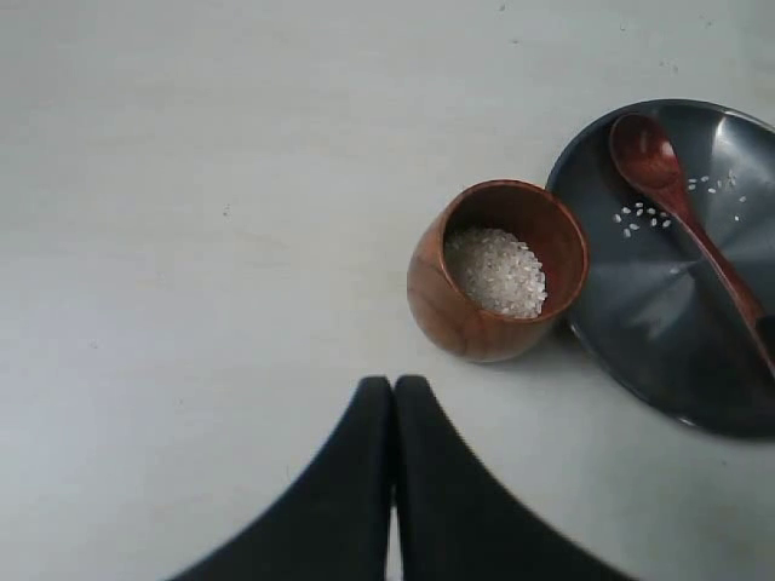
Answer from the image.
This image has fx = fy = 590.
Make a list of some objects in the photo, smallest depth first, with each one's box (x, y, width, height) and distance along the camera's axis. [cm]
- brown wooden cup: [407, 180, 182, 182]; 25.7 cm
- brown wooden spoon: [609, 114, 166, 261]; 36.5 cm

